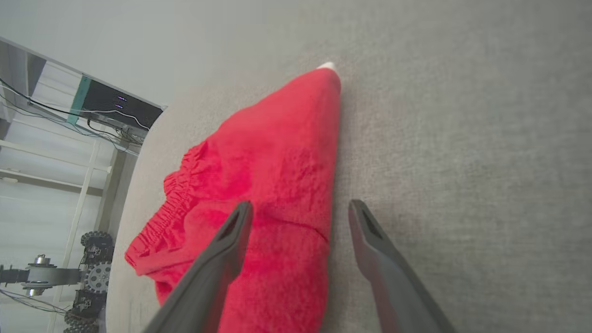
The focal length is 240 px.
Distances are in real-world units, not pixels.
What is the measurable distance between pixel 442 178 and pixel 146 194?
0.422 m

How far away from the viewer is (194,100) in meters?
0.369

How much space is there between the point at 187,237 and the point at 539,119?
0.618 ft

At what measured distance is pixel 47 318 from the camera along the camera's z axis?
153.6cm

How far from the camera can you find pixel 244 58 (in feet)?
0.944

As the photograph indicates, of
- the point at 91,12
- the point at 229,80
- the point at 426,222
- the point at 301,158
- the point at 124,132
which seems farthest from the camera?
the point at 124,132

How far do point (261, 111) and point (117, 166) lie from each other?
2.503 metres

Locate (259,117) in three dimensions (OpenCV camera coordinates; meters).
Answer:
(-0.022, -0.029, 0.146)

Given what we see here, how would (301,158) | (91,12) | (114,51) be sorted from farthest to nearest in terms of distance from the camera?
(114,51)
(91,12)
(301,158)

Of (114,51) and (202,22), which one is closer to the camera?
(202,22)

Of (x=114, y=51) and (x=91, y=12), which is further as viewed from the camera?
(x=114, y=51)

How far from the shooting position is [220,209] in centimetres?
15.5

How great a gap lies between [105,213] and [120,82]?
66.21 inches

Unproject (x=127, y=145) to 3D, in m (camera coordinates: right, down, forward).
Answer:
(-1.121, -0.135, 1.589)

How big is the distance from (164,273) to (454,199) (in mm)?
172

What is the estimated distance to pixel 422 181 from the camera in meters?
0.103

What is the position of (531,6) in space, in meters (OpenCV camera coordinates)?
(0.098, -0.067, 0.097)

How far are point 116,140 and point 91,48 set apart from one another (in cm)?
101.6

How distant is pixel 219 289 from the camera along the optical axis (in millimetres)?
68

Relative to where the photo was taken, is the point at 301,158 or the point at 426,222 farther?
the point at 301,158

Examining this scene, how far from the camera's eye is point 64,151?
1.916 m

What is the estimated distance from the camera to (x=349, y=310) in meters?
0.107

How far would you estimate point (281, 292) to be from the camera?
0.356 ft
